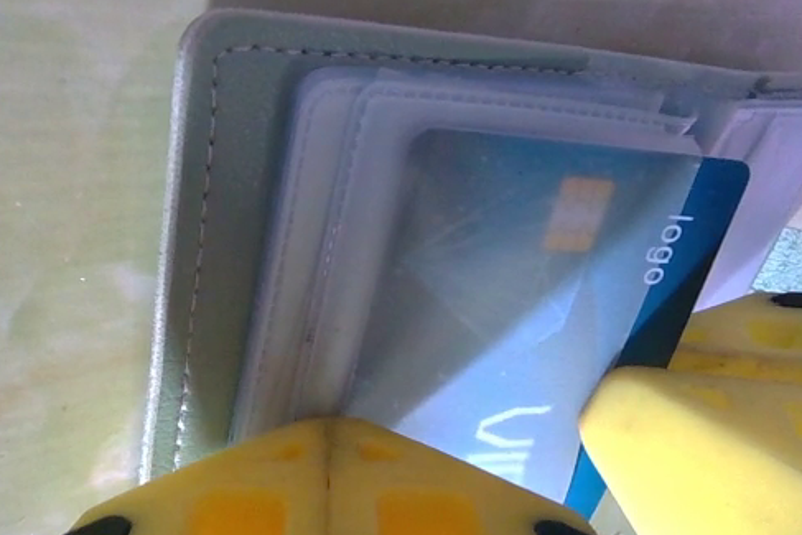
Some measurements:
[request] Sideways move to line up with the blue credit card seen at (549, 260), please.
[reply] Roughly 3.1 centimeters to the right.
[request] Gripper-frame vertical error to the blue credit card?
[reply] 2.1 centimeters up relative to the gripper axis.
[request] What is the remaining forward travel for the fingers to reach the blue credit card?
[reply] It's 0.9 centimeters.
